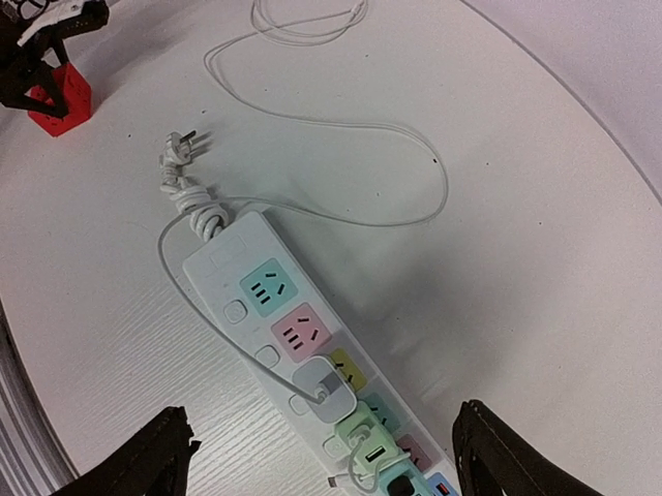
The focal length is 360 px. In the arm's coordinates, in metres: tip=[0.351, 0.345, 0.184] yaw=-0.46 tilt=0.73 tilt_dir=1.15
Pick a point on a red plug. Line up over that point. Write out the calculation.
Red plug: pixel (77, 92)
Going straight down, the gripper lands at: (327, 386)
Gap right in the image ~ -0.291 m
Gap up in the image ~ 0.293 m
Image right, in the arm's axes = (cos(yaw), sin(yaw)) = (cos(-0.46), sin(-0.46)) = (0.896, -0.444)
Image up, in the arm's axes = (-sin(yaw), cos(yaw)) = (0.444, 0.896)
Move = gap right * image right + gap up * image up = -0.291 * (0.896, -0.444) + 0.293 * (0.444, 0.896) = (-0.131, 0.392) m
Goal = tip + move = (0.351, 0.345) + (-0.131, 0.392) = (0.220, 0.737) m
Length of the move = sqrt((-0.131)**2 + 0.392**2) = 0.413 m
Lined up to begin with (within 0.02 m)? 0.413 >= 0.02, so no
